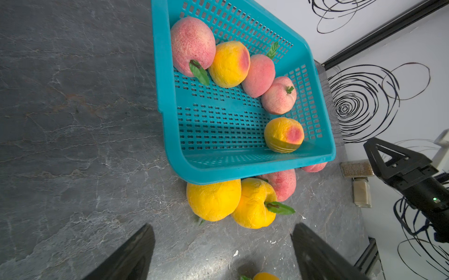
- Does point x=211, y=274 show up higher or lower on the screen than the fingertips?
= lower
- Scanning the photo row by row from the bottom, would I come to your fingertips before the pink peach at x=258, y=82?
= yes
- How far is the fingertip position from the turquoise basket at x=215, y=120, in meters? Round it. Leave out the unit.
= 0.22
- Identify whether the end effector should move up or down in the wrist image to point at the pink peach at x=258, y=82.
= up
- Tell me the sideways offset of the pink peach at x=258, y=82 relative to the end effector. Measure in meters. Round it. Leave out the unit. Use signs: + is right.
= +0.07
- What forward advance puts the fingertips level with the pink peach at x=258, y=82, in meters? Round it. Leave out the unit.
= 0.26
